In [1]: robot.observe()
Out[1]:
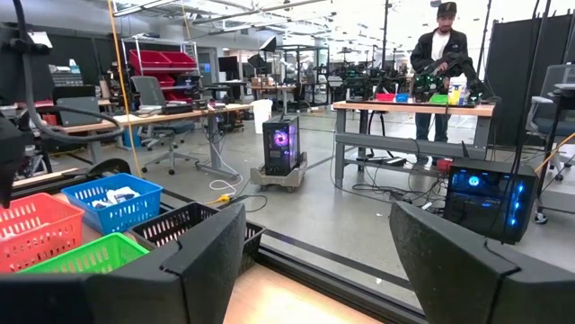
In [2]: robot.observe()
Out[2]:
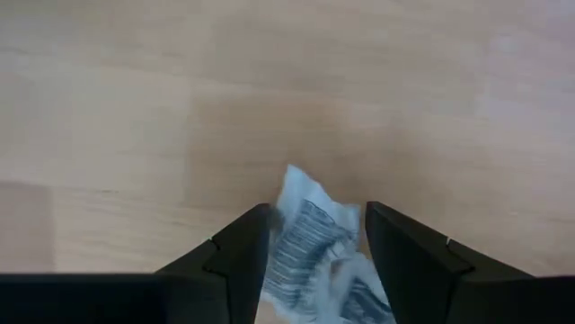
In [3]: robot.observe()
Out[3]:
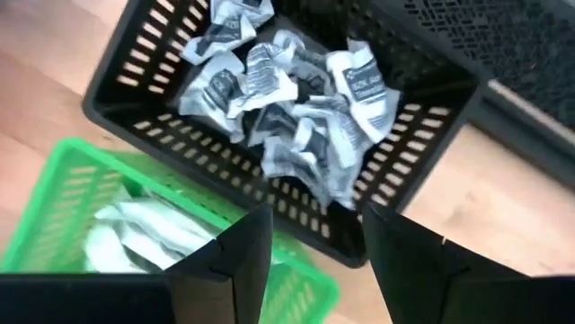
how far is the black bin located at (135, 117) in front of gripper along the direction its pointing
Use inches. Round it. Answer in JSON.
{"answer_in": 2}

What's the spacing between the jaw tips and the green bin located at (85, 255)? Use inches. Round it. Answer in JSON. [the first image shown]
{"answer_in": 14}

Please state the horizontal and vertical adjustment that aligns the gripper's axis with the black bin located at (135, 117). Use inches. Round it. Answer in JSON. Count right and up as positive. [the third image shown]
{"right_in": -4, "up_in": 1}

